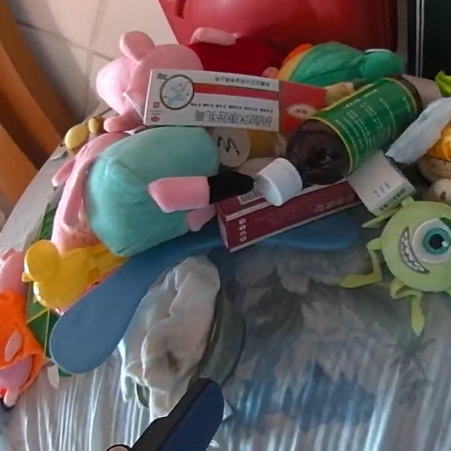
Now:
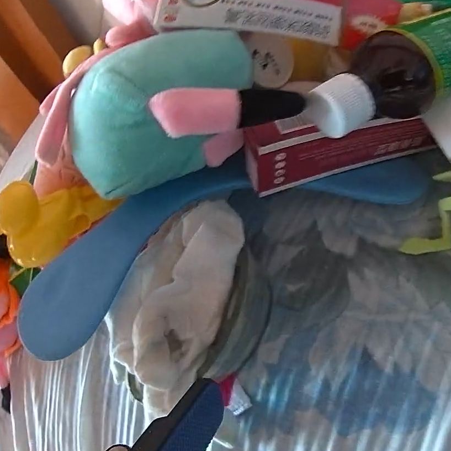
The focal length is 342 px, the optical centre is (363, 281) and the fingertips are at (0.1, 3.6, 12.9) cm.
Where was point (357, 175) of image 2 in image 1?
[304, 230]
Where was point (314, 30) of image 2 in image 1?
[260, 121]
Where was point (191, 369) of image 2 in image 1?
[184, 380]
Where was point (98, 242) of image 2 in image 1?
[111, 288]
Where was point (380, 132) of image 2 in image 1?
[315, 195]
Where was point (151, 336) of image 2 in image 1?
[155, 354]
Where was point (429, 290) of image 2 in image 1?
[365, 313]
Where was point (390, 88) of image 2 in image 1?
[321, 161]
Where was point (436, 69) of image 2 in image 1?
[347, 144]
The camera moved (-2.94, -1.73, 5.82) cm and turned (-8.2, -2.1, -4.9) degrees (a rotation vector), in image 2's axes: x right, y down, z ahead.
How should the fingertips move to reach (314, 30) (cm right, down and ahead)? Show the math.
In image 1: (260, 121)
Lens distortion: too large to triangulate
Depth ≈ 14.6 cm
Right of the camera ≈ -2.6 cm
Down from the camera ≈ -13.6 cm
From the fingertips = (right, down, depth) − fingertips = (-2.6, -13.6, 14.6) − (0.1, 3.6, 12.9) = (-2.7, -17.2, 1.7) cm
Between the fingers? no
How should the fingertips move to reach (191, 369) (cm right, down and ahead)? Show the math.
In image 1: (184, 380)
Lens distortion: significant, but it mostly cancels in the depth
Corrected for the turn = (184, 380) rotated by (8.2, 2.1, 4.9) degrees = (199, 313)
Disparity in y = 313 − 369 = -56 px
Pixels from centre = 313 − 281 = 32 px
Depth = (focal length × move down − pixels from centre × move ahead) ÷ disparity = (342 × (-1.73) − 32 × 5.82) ÷ (-56) = (-591.66 − 186.24) ÷ (-56) = -777.9 ÷ (-56) = 13.9 cm
Right of the camera ≈ -7.9 cm
Down from the camera ≈ 4.0 cm
From the fingertips = (right, down, depth) − fingertips = (-7.9, 4.0, 13.9) − (0.1, 3.6, 12.9) = (-8.0, 0.4, 1.0) cm
Between the fingers? no
